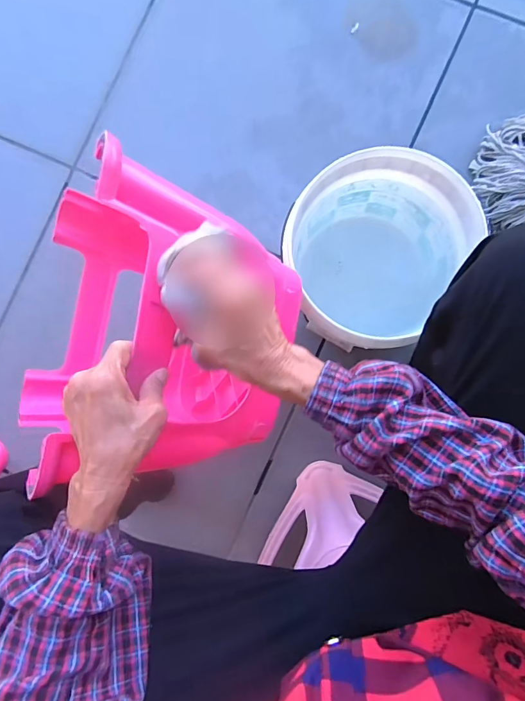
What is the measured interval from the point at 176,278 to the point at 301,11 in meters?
0.725

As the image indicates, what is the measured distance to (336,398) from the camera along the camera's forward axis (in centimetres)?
30.9

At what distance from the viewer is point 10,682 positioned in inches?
10.23

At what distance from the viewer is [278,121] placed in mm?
747

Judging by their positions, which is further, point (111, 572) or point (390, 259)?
point (390, 259)

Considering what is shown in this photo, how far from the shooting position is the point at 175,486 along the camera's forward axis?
30.28 inches

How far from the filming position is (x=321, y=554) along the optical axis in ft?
1.632

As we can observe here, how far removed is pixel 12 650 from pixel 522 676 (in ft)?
1.221

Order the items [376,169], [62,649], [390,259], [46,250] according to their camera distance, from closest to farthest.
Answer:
[62,649] < [376,169] < [390,259] < [46,250]

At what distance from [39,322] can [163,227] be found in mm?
594

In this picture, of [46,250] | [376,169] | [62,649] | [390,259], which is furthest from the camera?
[46,250]

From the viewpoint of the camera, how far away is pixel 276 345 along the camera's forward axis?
32.6 centimetres

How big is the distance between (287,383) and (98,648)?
0.238m

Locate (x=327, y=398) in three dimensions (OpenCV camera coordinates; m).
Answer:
(0.051, 0.038, 0.309)

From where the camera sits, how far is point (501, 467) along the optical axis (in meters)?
0.277

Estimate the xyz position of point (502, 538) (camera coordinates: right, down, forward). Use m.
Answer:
(0.155, 0.121, 0.251)

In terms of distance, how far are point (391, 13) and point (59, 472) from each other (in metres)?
0.913

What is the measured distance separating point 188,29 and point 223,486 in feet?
2.843

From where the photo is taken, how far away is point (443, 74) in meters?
0.724

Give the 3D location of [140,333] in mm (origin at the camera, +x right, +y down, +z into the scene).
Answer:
(-105, -14, 340)

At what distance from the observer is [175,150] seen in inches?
29.64

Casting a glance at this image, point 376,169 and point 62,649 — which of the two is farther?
point 376,169

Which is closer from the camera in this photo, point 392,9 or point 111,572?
point 111,572
